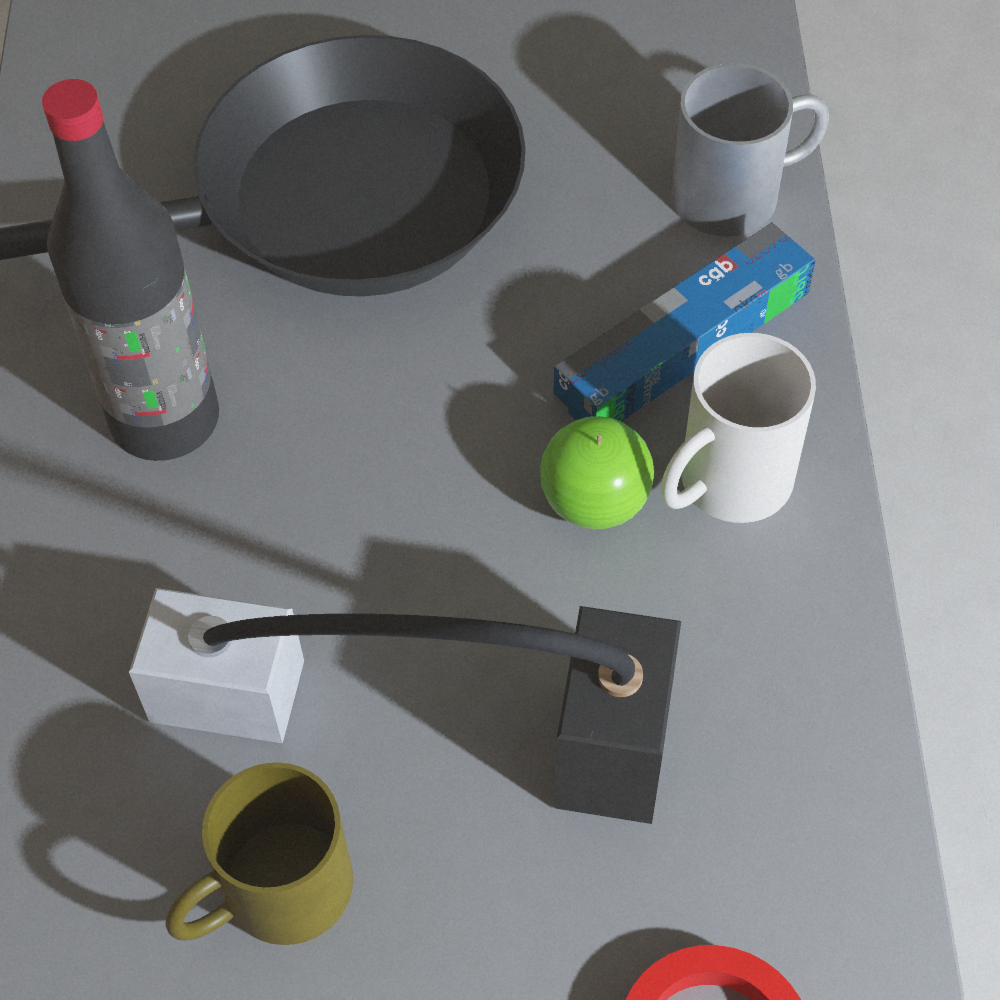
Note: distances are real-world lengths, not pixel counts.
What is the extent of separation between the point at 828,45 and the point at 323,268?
4.239 feet

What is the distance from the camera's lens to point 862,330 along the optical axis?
212.9 centimetres

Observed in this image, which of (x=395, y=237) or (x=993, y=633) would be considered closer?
(x=395, y=237)

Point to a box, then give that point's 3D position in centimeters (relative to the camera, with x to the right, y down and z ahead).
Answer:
(683, 327), at (12.4, -11.7, 122.3)

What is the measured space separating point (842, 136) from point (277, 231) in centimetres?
117.5

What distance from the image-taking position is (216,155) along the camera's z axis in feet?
4.343

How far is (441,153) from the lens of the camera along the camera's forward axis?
1.356 metres

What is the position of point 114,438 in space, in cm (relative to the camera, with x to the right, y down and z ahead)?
(-26.1, -4.2, 122.1)

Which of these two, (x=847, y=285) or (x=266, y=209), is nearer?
(x=266, y=209)

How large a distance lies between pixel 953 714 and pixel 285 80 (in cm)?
96.9

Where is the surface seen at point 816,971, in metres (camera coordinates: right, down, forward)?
(0.180, 0.268, 1.026)

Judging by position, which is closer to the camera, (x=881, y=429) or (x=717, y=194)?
(x=717, y=194)

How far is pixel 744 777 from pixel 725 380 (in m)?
0.258

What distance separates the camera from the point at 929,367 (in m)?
2.099

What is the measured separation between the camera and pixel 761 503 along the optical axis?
1.168 meters

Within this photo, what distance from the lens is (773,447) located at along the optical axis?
3.651ft

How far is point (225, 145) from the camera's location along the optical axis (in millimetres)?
1334

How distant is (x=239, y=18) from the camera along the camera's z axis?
1441 millimetres
